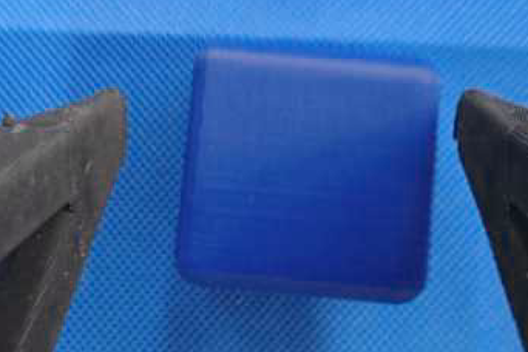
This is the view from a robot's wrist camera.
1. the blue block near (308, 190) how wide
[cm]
Roughly 4.1 cm.
